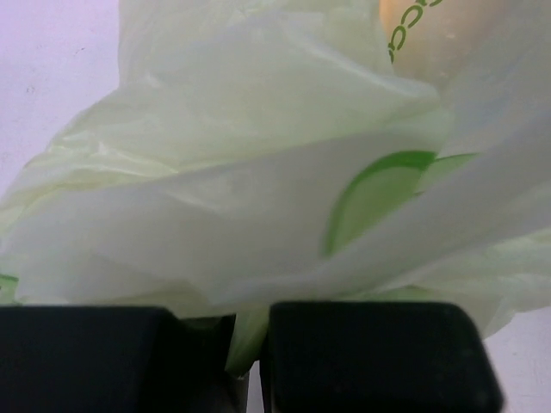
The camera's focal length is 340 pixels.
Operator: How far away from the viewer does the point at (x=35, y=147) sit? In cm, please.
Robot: 19.4 centimeters.
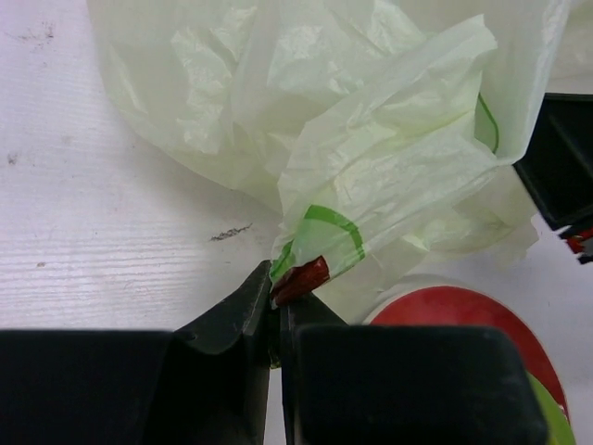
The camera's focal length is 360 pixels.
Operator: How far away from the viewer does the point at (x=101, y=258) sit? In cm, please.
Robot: 20.7 centimeters.
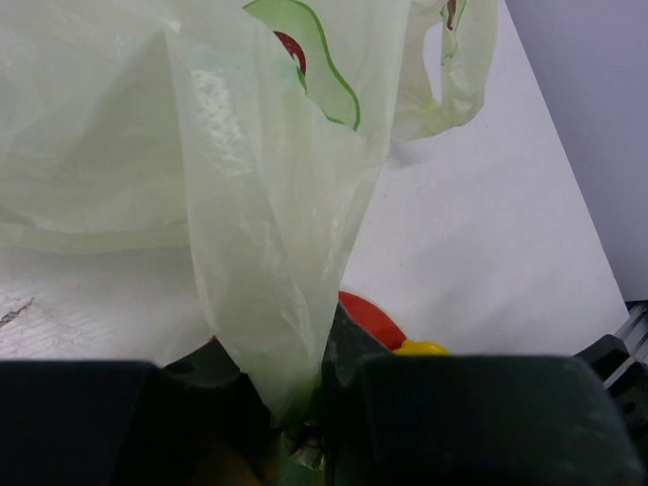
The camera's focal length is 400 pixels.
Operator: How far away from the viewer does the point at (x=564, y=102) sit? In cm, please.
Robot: 61.1 centimeters.
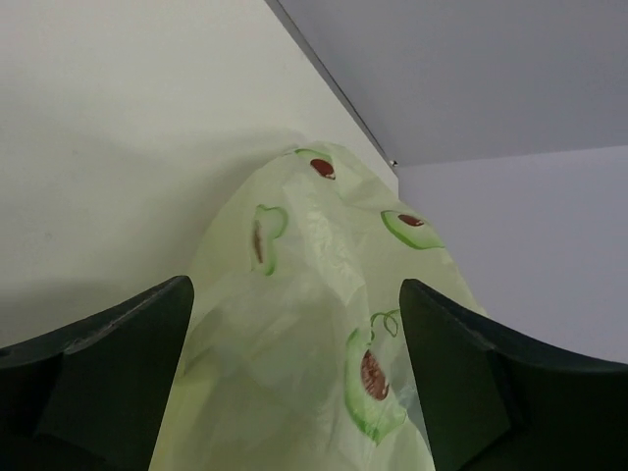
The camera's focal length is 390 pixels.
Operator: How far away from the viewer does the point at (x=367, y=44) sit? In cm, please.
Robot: 46.2 centimeters.
